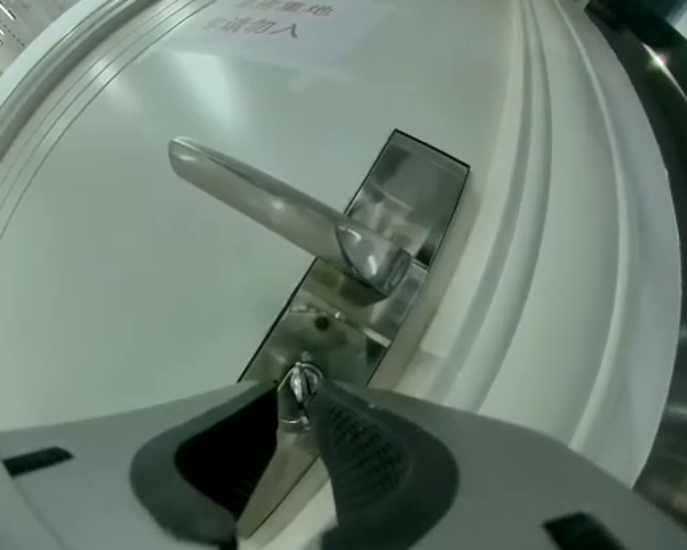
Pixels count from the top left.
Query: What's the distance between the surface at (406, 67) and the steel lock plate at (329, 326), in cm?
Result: 28.2 centimetres
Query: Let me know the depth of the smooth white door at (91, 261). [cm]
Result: 14.4 centimetres
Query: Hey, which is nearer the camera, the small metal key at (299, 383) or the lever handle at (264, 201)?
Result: The lever handle
